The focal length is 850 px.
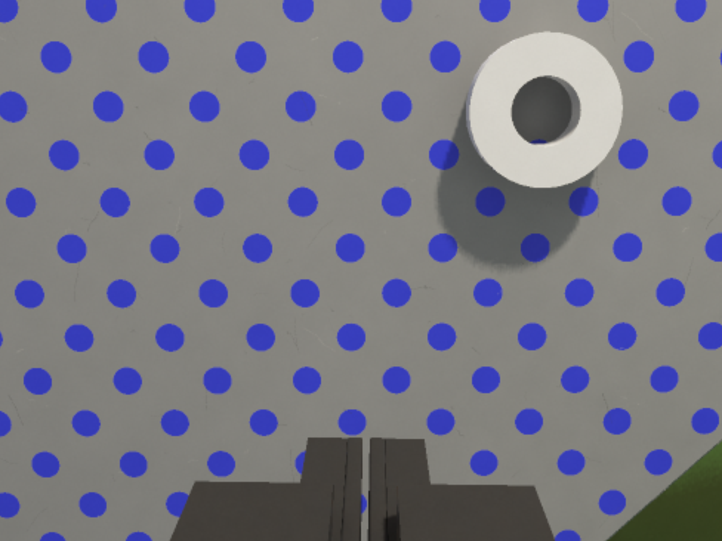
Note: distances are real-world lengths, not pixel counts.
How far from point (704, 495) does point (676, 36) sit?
700 millimetres

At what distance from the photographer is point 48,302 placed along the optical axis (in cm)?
43.3

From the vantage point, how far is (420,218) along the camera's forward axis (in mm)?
420

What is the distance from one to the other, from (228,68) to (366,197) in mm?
89

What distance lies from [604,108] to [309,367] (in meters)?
0.191

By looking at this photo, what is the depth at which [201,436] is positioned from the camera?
44.6 cm

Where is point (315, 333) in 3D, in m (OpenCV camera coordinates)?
(-0.023, 0.032, 0.433)

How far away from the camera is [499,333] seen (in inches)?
16.94

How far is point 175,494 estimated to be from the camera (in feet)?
1.485

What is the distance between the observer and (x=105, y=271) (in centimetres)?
42.9

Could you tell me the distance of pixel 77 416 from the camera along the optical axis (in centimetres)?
44.5

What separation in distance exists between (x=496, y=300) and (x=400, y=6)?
14.9 cm

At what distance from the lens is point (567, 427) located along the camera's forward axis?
44.0cm

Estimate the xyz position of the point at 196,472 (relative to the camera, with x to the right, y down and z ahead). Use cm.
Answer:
(-8.6, 10.6, 45.0)

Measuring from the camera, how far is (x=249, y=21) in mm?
403

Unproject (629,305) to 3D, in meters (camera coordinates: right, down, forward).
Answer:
(0.135, 0.018, 0.426)
